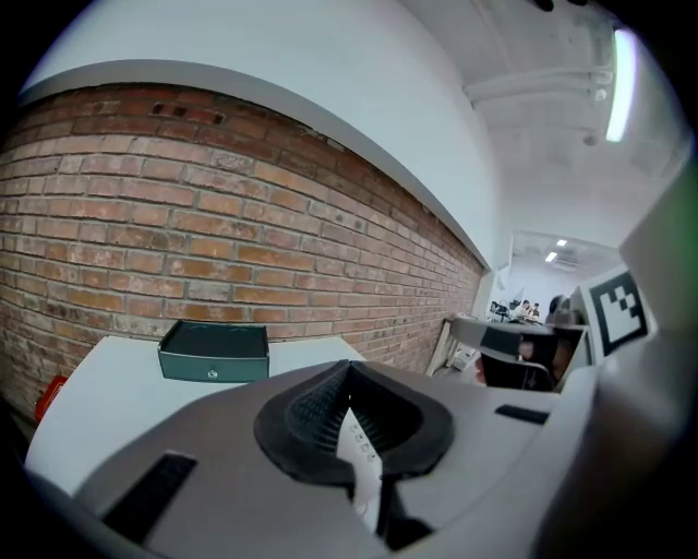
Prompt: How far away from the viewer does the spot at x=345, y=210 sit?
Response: about 56.2 cm

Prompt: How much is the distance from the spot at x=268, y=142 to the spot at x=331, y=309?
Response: about 58.8 cm

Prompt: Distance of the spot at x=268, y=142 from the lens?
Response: about 36.4 cm

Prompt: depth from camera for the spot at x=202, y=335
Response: about 31.0 cm

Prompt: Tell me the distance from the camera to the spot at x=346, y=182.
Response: about 53.9 cm

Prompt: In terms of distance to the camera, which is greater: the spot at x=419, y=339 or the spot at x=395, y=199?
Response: the spot at x=419, y=339

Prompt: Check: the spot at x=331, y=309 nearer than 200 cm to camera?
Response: yep

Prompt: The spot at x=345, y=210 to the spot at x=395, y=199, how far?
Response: about 28.8 cm

